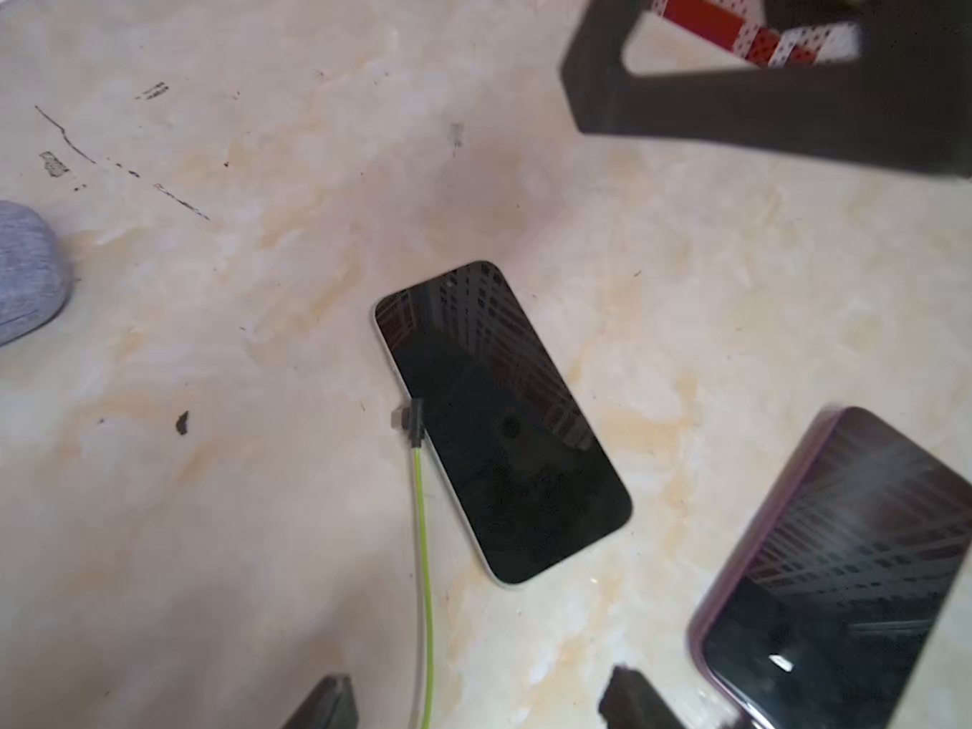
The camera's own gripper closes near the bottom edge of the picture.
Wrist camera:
> Is the phone at pixel (534, 478) left or right of the gripper, and by how much? In centimetres, please. Use signs: + is left.
-2.6
> From the fingertips, how far forward (along the gripper axis) is the phone at pixel (534, 478)? In centimetres, please.
11.9
